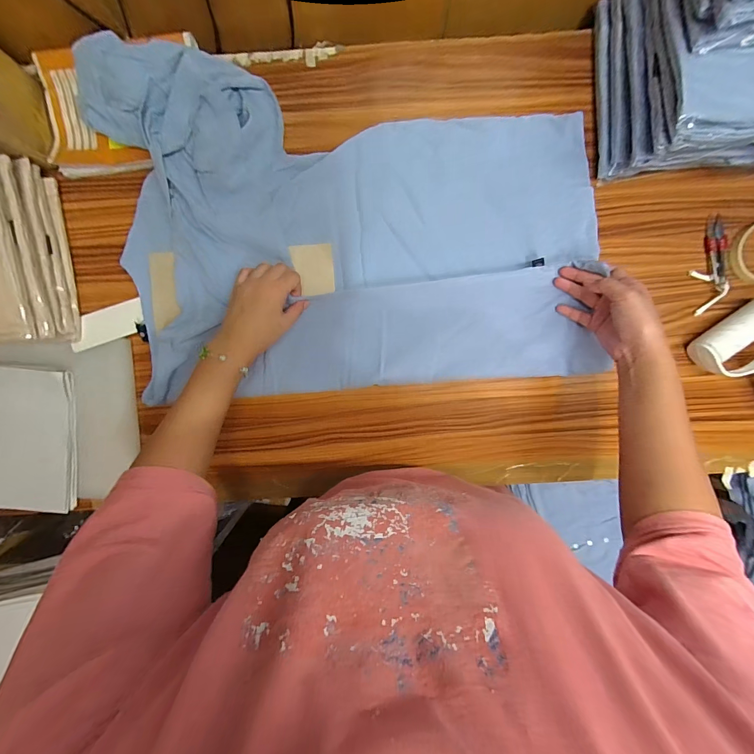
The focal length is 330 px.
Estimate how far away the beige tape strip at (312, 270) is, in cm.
45.6
